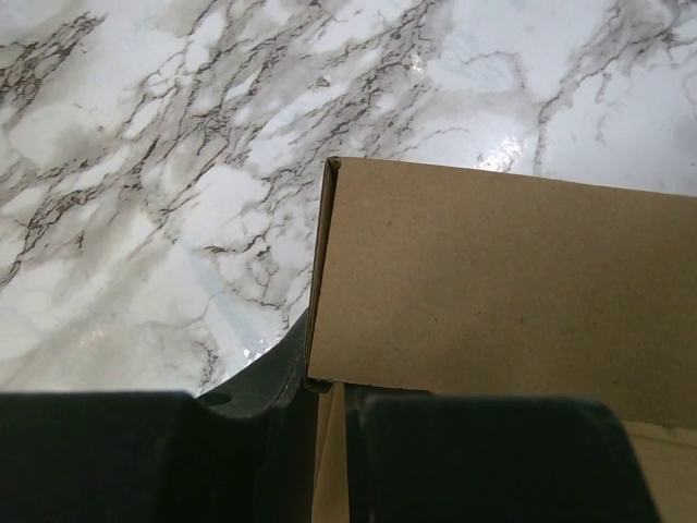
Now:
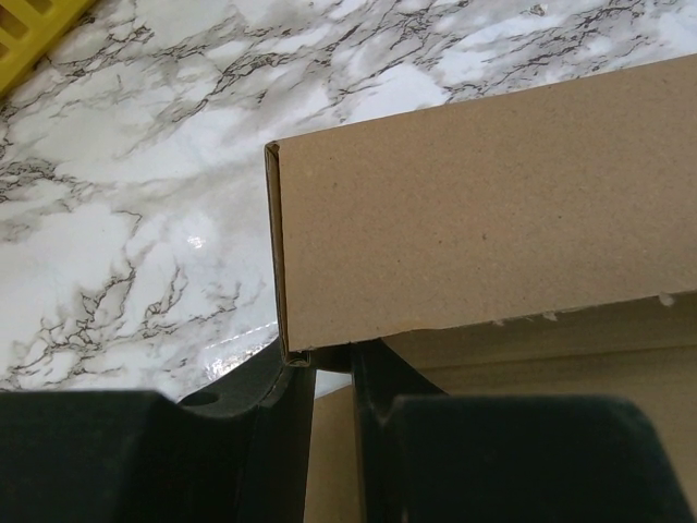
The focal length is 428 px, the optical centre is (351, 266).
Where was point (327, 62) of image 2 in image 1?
[138, 185]
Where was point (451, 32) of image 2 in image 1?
[250, 122]
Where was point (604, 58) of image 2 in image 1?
[394, 112]
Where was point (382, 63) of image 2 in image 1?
[194, 171]
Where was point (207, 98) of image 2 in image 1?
[19, 259]
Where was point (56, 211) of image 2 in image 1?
out of view
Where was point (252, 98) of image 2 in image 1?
[70, 245]
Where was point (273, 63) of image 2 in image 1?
[81, 201]
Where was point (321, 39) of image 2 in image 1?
[124, 163]
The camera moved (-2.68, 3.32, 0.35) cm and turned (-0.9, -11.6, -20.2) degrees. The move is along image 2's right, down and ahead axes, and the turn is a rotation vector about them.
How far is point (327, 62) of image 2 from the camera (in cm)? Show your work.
Match in image 1: (138, 185)
Lens distortion: small
Corrected for the turn = (138, 185) rotated by (0.9, 11.6, 20.2) degrees = (274, 134)
Parallax in y = 134 - 62 = 72 px
Pixels from centre = 134 - 266 = -132 px
Depth = (focal length · move down - pixels from centre · move ahead) / parallax = (428 · 3.32 - (-132) · 0.35) / 72 = (1420.96 - (-46.2)) / 72 = 1467.16 / 72 = 20.4 cm
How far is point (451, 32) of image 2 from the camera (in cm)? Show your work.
Match in image 1: (250, 122)
Lens distortion: small
Corrected for the turn = (250, 122) rotated by (0.9, 11.6, 20.2) degrees = (392, 106)
Parallax in y = 106 - 32 = 74 px
Pixels from centre = 106 - 266 = -160 px
Depth = (focal length · move down - pixels from centre · move ahead) / parallax = (428 · 3.32 - (-160) · 0.35) / 74 = (1420.96 - (-56)) / 74 = 1476.96 / 74 = 20.0 cm
